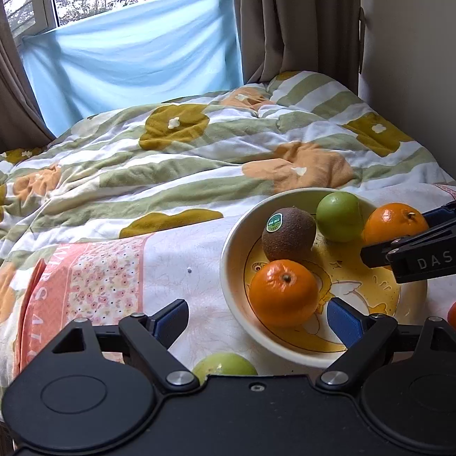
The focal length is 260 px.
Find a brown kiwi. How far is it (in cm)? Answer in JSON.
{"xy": [289, 233], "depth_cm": 23.8}
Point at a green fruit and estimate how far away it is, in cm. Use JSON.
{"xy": [339, 216], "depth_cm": 24.8}
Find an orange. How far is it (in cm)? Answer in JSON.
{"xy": [283, 293], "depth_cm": 19.6}
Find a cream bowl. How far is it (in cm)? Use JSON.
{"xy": [234, 246], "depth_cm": 25.2}
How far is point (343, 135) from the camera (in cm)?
70.2
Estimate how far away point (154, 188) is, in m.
0.648
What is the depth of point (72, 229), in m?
0.593
